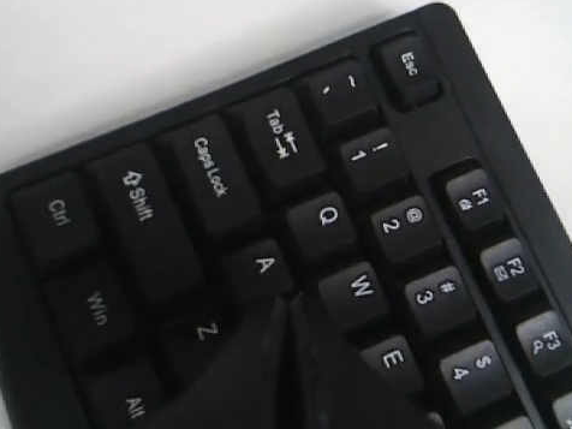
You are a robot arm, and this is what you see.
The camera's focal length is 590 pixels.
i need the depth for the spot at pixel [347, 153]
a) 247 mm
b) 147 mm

b

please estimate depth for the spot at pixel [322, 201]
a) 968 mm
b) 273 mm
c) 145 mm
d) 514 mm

c

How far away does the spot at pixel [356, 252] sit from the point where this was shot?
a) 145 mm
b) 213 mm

a

